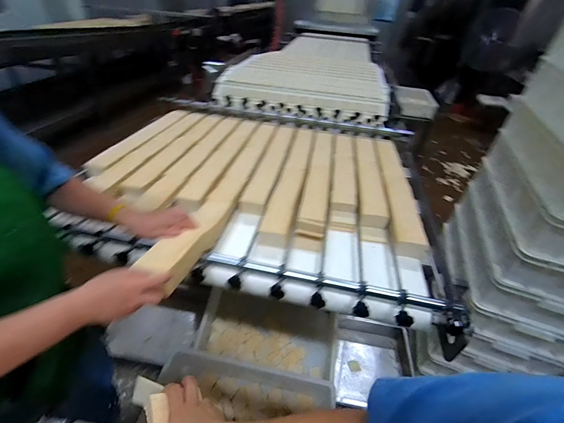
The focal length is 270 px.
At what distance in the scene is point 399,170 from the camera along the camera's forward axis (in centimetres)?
101.6

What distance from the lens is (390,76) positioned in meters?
2.15

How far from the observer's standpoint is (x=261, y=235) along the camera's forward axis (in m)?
0.73

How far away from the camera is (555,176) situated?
758 millimetres

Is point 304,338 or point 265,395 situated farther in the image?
point 304,338

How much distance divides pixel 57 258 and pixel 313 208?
61.9cm

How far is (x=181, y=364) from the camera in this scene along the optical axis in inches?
46.99

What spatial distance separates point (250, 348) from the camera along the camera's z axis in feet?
4.55

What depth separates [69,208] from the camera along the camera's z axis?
0.65 metres

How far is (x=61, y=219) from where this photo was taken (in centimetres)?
71.4

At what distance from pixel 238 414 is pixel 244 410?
3.0 centimetres

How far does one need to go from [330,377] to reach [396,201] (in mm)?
930

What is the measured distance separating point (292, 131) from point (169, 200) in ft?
2.02

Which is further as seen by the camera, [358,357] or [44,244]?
[358,357]

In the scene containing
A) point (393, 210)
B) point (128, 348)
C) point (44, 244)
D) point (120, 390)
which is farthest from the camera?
point (128, 348)

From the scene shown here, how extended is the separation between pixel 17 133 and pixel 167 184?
393 millimetres

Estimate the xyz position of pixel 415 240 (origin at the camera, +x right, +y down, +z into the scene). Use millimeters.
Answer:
(355, 76, 729)

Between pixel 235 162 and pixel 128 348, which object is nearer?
pixel 235 162

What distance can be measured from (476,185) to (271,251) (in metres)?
1.13

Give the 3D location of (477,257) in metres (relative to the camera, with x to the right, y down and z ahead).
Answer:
(0.753, 0.175, 1.058)

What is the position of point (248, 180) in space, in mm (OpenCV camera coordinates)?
(-111, -102, 905)

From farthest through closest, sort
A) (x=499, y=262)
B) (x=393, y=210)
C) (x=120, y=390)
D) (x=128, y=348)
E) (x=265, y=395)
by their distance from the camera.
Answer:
(x=128, y=348) → (x=120, y=390) → (x=265, y=395) → (x=499, y=262) → (x=393, y=210)

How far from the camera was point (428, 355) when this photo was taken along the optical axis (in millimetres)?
1275
